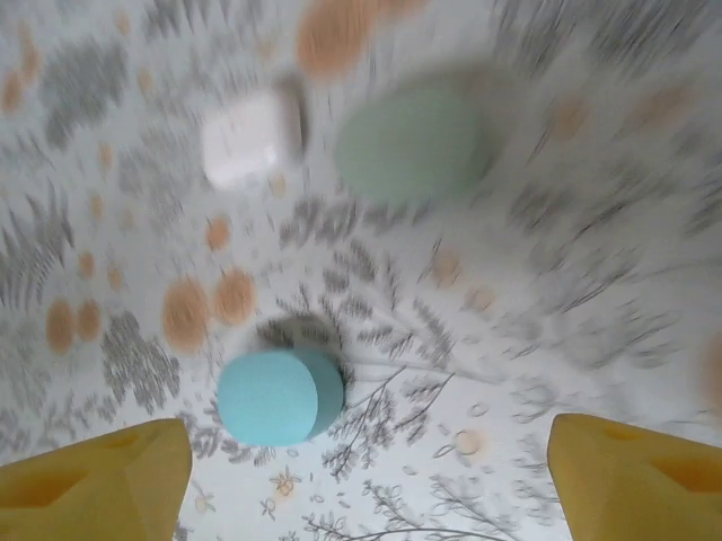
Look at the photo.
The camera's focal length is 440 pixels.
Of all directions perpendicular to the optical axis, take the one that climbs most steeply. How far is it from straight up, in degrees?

58

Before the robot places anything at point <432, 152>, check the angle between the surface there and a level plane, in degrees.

5

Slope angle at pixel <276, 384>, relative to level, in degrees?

1

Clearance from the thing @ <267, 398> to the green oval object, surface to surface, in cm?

6.9

